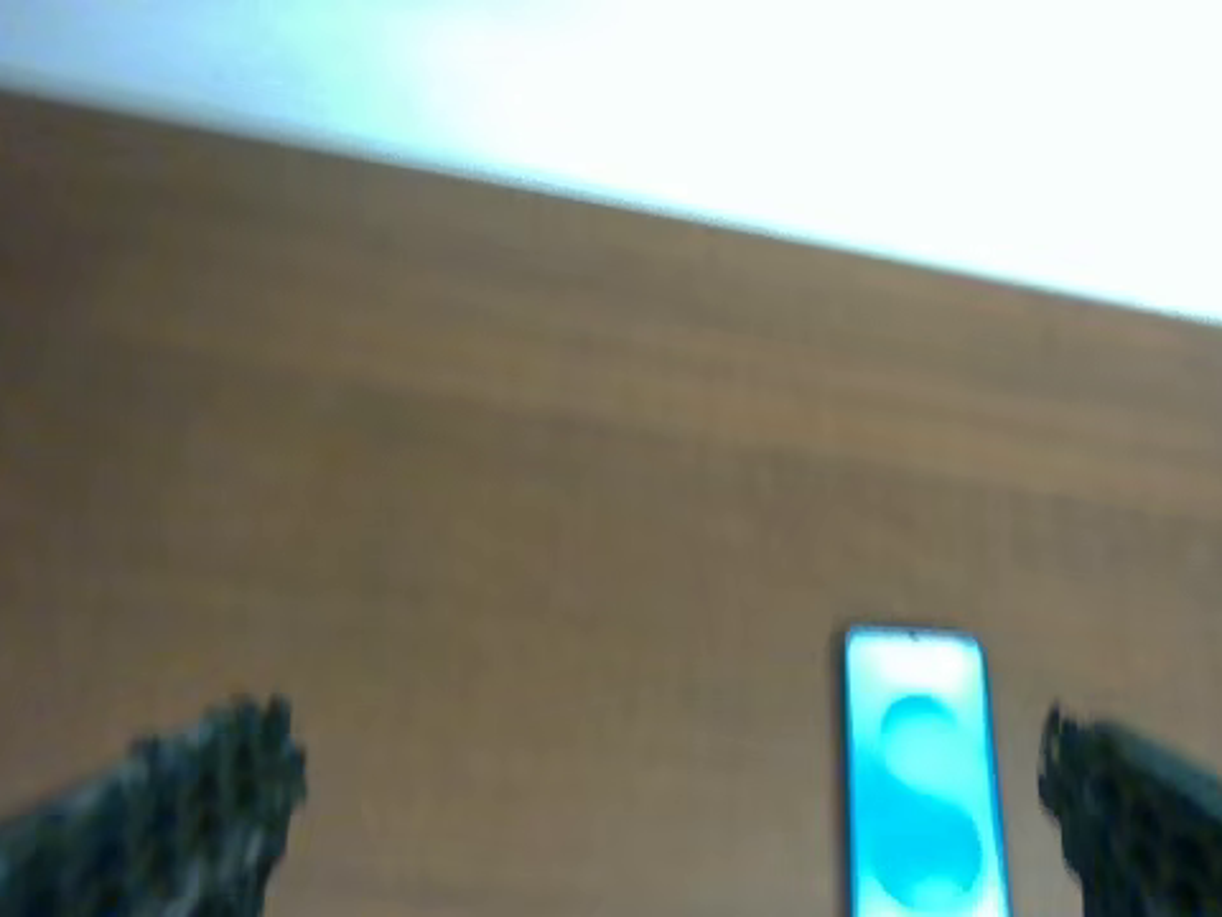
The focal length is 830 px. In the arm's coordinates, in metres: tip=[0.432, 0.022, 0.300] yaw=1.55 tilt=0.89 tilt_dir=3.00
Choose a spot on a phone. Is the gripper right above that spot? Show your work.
Phone: at (922, 773)
Where the gripper would land: (585, 812)
Gap right in the picture ≈ 0.162 m
Gap up in the picture ≈ 0.019 m
Picture right, in the arm's axes = (cos(yaw), sin(yaw)) = (cos(1.55), sin(1.55)) = (0.021, 1.000)
Picture up, in the arm's axes = (-sin(yaw), cos(yaw)) = (-1.000, 0.021)
Move = gap right * picture right + gap up * picture up = 0.162 * (0.021, 1.000) + 0.019 * (-1.000, 0.021) = (-0.016, 0.162) m
Target = tip + move = (0.432, 0.022) + (-0.016, 0.162) = (0.416, 0.184) m
Length of the move = sqrt((-0.016)^2 + 0.162^2) = 0.163 m
Lined up (within 0.02 m)? 0.163 >= 0.02, so no
